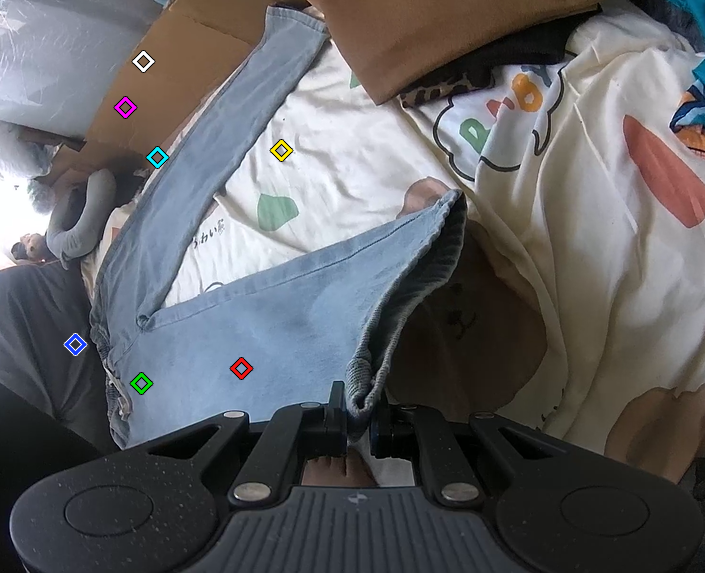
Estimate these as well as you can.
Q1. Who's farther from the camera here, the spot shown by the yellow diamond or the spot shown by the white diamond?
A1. the spot shown by the white diamond

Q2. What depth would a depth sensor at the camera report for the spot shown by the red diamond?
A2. 452 millimetres

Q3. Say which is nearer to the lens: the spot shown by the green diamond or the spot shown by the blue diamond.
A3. the spot shown by the green diamond

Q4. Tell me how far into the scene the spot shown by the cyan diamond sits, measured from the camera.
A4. 819 millimetres

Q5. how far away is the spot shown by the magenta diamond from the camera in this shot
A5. 673 millimetres

